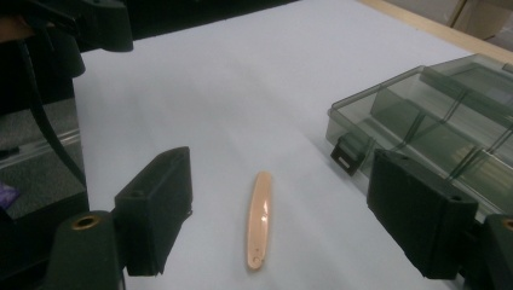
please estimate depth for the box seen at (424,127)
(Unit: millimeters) About 251 millimeters
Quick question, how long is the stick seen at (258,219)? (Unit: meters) About 0.080 meters
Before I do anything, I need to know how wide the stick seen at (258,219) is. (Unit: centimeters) About 1.7 centimeters
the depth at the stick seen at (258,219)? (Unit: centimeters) About 20.3 centimeters
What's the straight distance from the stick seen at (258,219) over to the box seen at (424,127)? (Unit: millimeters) About 182 millimeters
